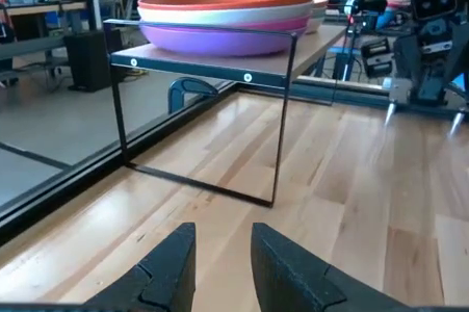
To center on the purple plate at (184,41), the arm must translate left.
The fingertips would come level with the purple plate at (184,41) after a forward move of 26.3 cm.
